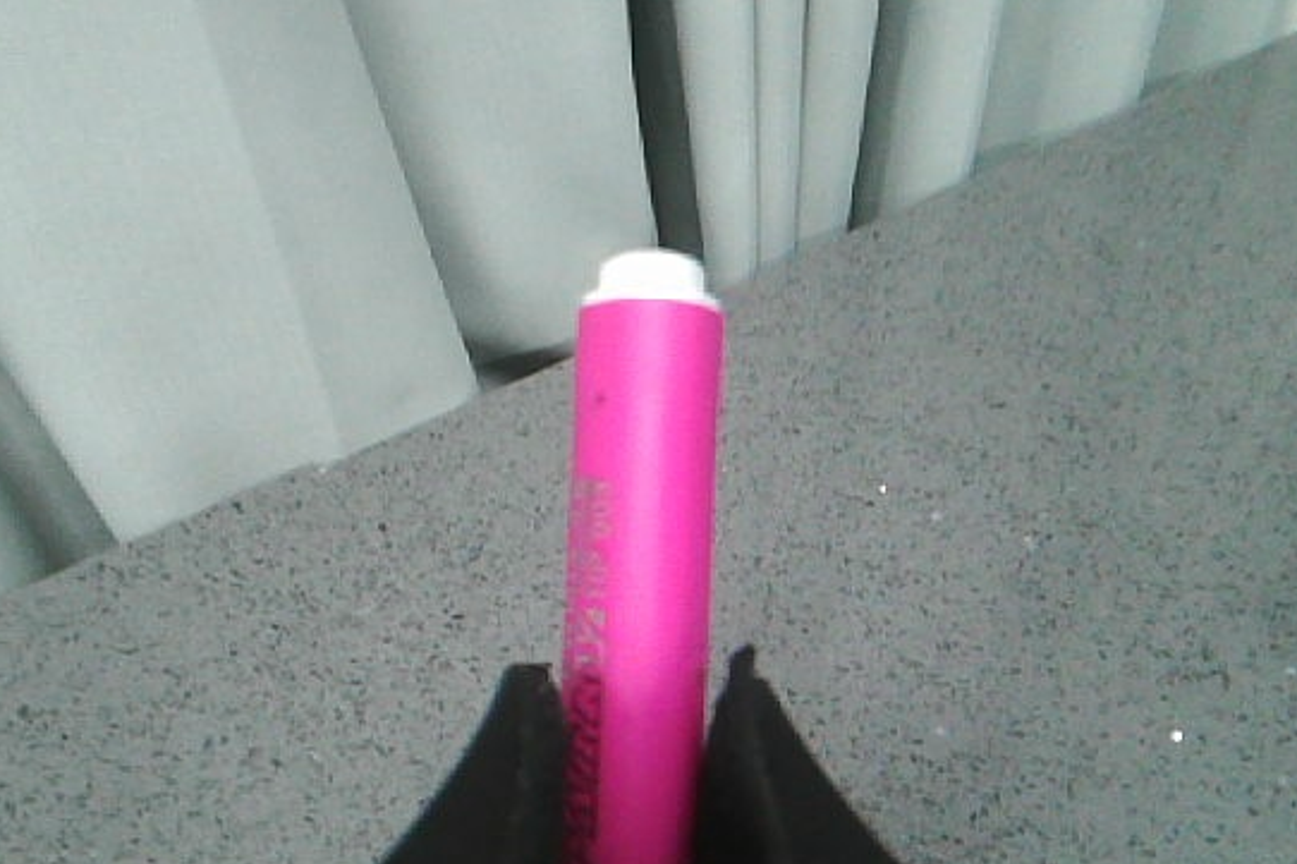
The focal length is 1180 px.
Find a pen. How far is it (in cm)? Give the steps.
Pixel: (647, 542)
Edge pixels: (565, 645), (706, 652)
Size in the image = √((706 − 565)² + (652 − 645)²) = 141 px
Actual size ≈ 1.2 cm
Distance from the camera = focal length × actual size / size in the image = 1180 × 1.2 / 141 = 10.0 cm
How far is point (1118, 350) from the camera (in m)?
0.425
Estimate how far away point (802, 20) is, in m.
0.423
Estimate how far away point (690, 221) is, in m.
0.473
